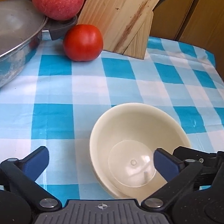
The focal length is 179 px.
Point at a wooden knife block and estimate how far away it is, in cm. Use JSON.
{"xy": [126, 4], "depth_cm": 26.6}
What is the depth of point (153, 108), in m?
0.207
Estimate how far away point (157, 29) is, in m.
0.411
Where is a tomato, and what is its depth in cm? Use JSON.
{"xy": [83, 44], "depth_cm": 27.3}
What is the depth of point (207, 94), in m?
0.340
